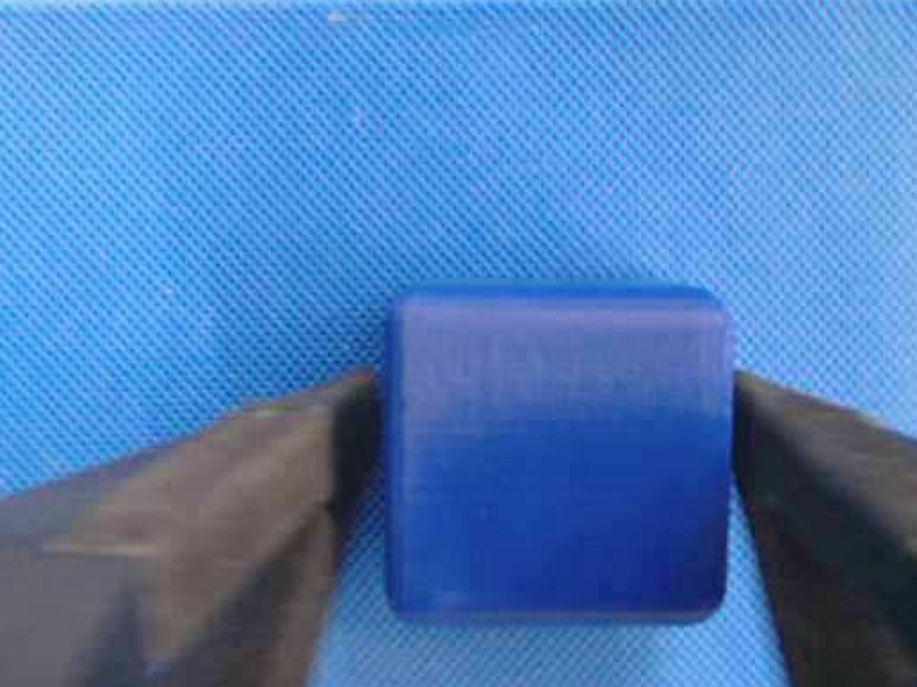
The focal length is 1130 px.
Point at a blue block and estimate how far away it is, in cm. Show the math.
Location: (558, 415)
Edges: (389, 453), (729, 453)
Size in pixels = 729 - 389 = 340 px
True size ~ 4.0 cm
Distance = focal length * true size / size in pixels = 1130 * 4.0 / 340 = 13.3 cm
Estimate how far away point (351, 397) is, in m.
0.149
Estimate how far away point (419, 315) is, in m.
0.130
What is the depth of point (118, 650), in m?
0.090
